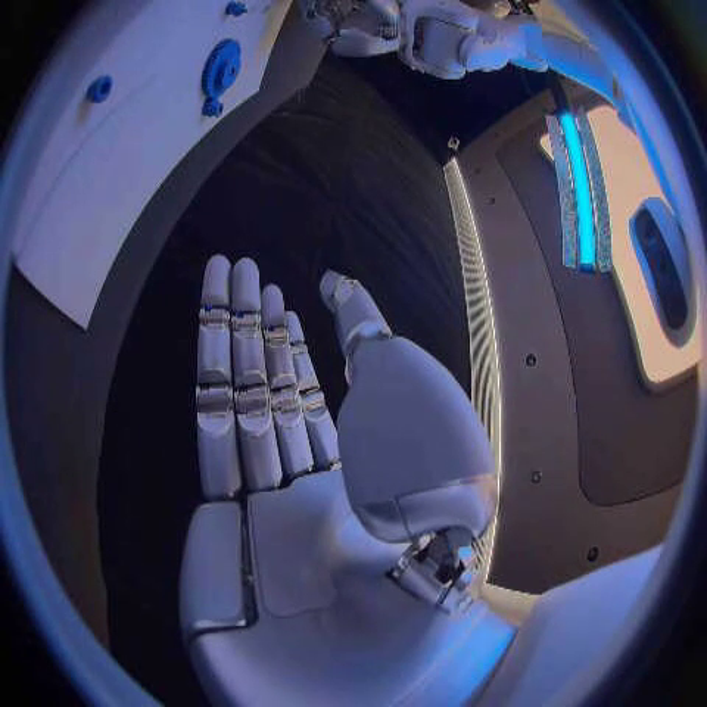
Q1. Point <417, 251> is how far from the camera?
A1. about 112.4 cm

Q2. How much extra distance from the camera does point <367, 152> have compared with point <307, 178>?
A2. about 32.9 cm

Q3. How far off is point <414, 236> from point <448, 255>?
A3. about 43.6 cm

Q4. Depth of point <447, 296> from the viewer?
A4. about 120.9 cm

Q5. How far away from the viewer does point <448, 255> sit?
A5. about 137.5 cm

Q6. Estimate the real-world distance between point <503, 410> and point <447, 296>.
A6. about 74.3 cm

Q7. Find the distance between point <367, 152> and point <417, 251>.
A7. about 65.4 cm

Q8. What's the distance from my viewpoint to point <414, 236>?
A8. about 114.2 cm

